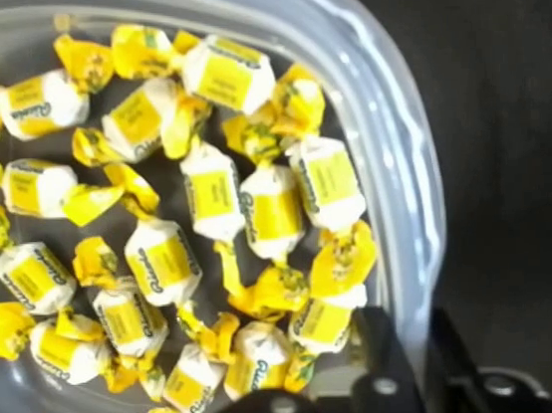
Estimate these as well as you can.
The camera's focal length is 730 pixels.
What length does the yellow-and-white candy have?
Roughly 2.5 centimetres at its longest.
Can I get the width of the yellow-and-white candy?
Best guess: 1.7 centimetres.
At what distance from the camera does the yellow-and-white candy appear?
20.2 centimetres.
